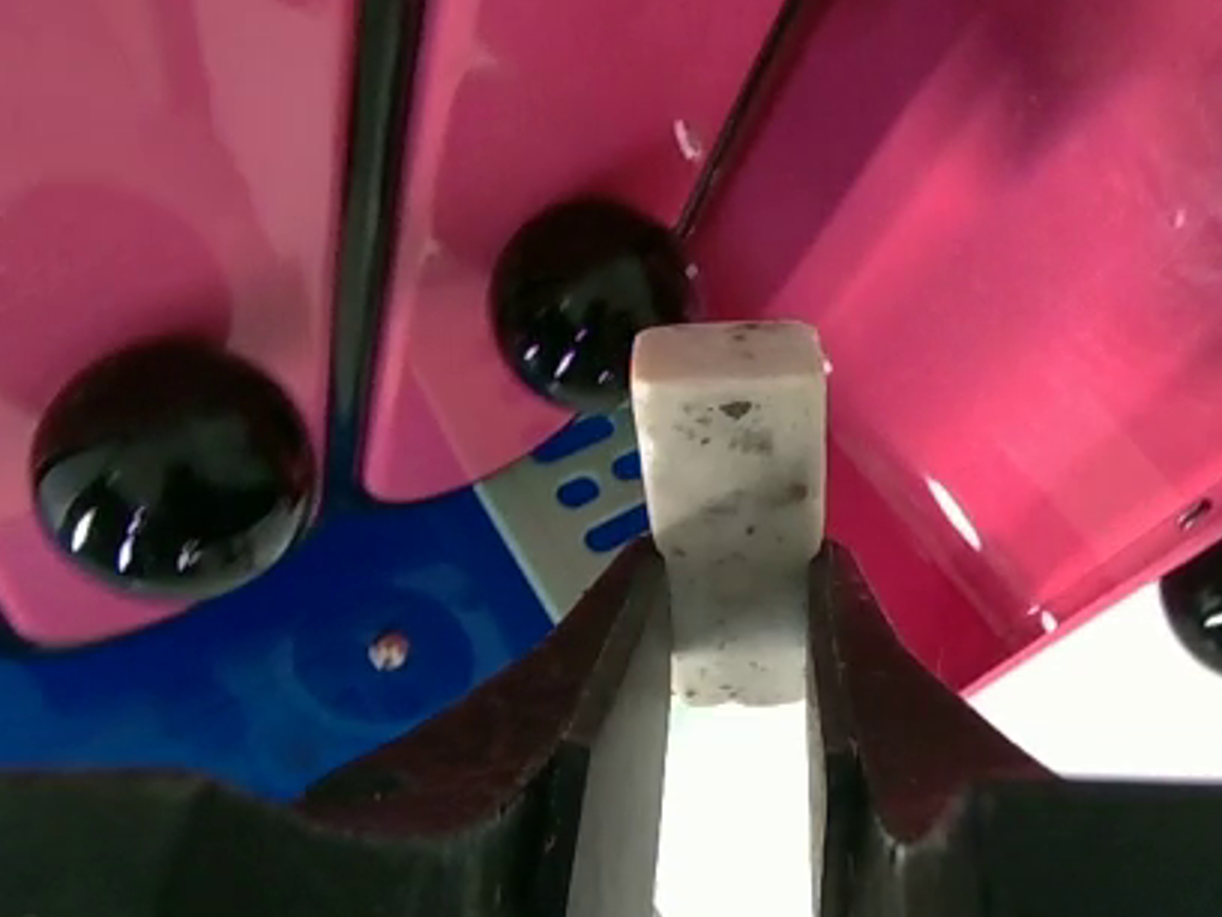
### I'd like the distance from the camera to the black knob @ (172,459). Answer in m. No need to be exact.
0.13 metres

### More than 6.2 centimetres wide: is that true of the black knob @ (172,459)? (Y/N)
N

